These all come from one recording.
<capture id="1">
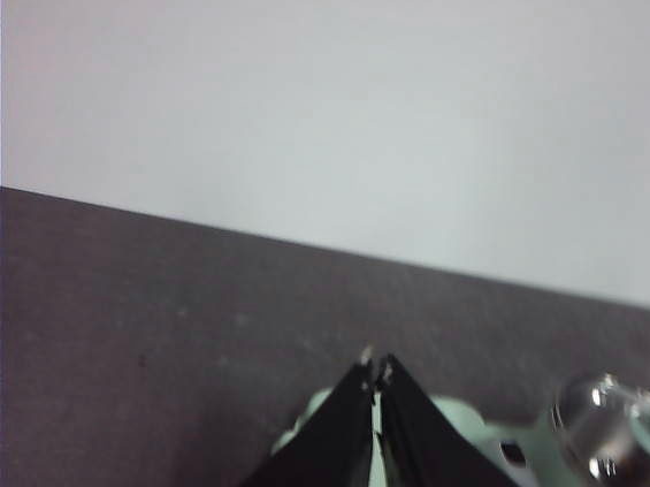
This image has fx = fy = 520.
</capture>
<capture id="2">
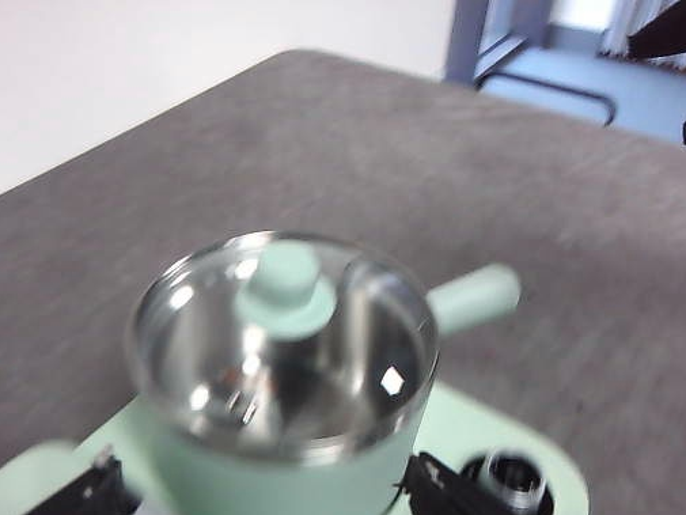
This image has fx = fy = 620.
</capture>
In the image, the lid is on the left.
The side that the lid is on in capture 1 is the right.
